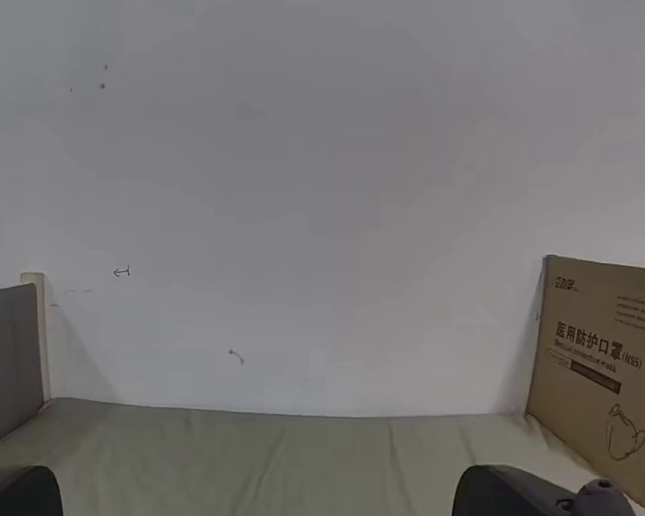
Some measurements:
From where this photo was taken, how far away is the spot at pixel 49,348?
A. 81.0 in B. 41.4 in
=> B
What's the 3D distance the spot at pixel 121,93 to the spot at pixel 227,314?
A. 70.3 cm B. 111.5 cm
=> A
